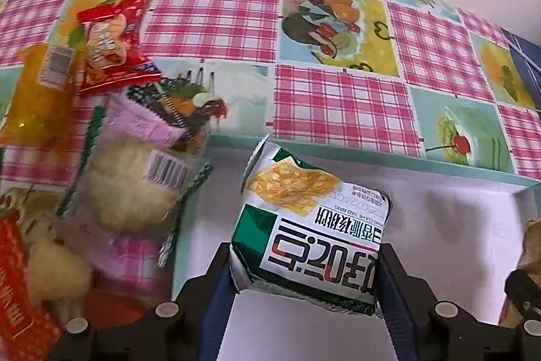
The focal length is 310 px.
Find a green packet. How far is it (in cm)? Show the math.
Position in the image: (308, 230)
Edges: (240, 212), (380, 240)
Apparent size = √((380 − 240)² + (240 − 212)²) = 143 px
Physical size ≈ 5.1 cm
Distance from the camera = focal length × physical size ÷ apparent size = 310 × 5.1 ÷ 143 = 11.1 cm
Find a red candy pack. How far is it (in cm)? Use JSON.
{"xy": [113, 65], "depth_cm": 20.0}
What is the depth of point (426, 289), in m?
0.087
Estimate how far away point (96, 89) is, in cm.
20.9
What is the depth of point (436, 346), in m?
0.067
